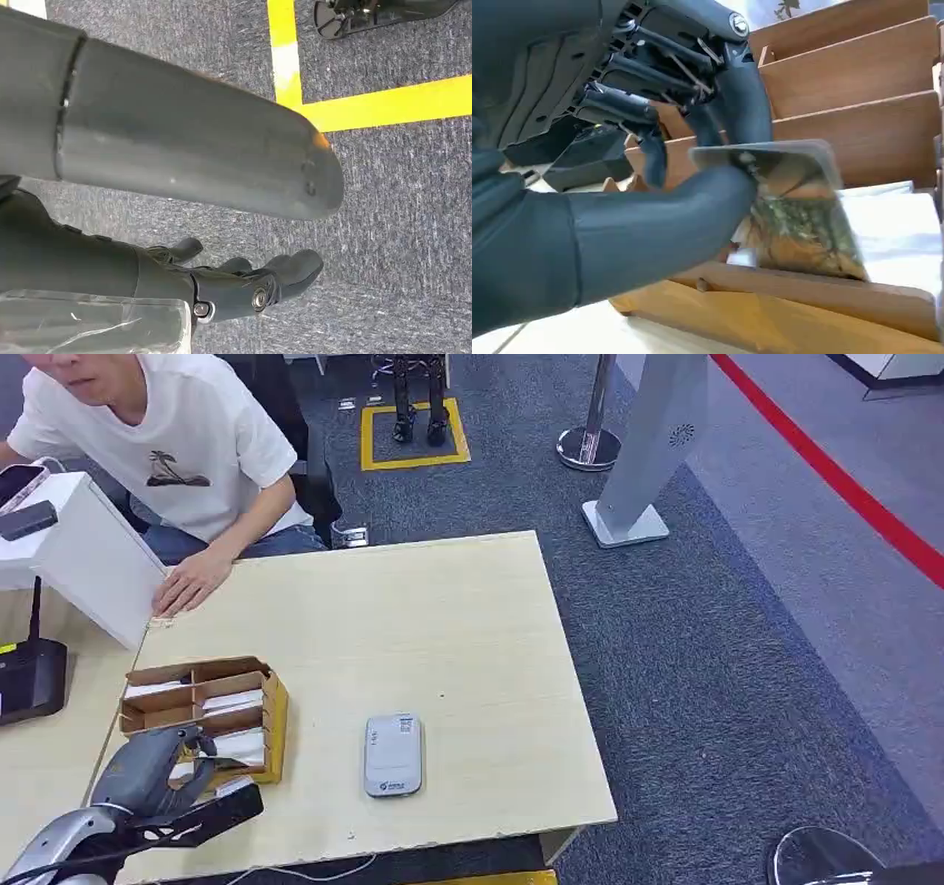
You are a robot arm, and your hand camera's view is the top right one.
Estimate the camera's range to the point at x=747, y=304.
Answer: 14.9 centimetres
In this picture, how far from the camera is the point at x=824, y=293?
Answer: 11.8 centimetres
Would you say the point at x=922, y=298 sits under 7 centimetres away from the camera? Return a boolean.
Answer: false
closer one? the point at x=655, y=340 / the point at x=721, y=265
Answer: the point at x=721, y=265
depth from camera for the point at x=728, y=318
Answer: 16.7 centimetres
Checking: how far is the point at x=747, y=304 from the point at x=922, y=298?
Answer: 7.5 centimetres
